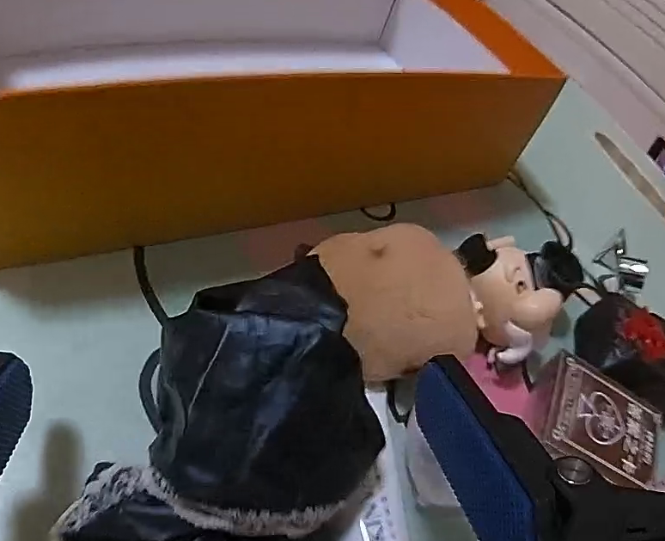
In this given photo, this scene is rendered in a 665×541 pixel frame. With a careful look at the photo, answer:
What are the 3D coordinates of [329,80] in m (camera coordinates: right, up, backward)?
(0.000, 0.052, -0.139)

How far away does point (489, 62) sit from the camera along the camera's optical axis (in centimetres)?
24.4

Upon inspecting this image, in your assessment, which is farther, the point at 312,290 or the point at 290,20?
the point at 290,20

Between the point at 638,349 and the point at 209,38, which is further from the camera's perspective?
the point at 209,38

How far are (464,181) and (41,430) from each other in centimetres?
19.6

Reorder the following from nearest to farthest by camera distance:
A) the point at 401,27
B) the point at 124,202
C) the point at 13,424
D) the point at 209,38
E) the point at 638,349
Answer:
1. the point at 13,424
2. the point at 124,202
3. the point at 638,349
4. the point at 209,38
5. the point at 401,27

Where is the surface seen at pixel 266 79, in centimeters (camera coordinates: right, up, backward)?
(-1.6, 4.9, -12.9)

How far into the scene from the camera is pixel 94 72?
0.682ft

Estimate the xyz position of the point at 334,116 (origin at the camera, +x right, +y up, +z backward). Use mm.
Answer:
(1, 46, -154)

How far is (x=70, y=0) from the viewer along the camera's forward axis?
189 mm

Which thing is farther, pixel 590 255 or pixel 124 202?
pixel 590 255

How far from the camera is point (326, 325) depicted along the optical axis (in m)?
0.11

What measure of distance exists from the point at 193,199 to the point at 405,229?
0.219ft

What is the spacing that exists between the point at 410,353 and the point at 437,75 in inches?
3.41

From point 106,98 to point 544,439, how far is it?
156 mm

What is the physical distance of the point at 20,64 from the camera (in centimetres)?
19.4

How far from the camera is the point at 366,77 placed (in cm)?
14.5

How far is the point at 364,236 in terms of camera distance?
0.16m

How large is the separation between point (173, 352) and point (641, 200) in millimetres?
324

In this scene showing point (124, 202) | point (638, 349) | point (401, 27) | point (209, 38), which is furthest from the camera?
point (401, 27)

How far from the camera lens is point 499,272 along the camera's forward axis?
16.9cm

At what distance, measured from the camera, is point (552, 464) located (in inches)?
3.18

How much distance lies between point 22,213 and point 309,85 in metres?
0.09
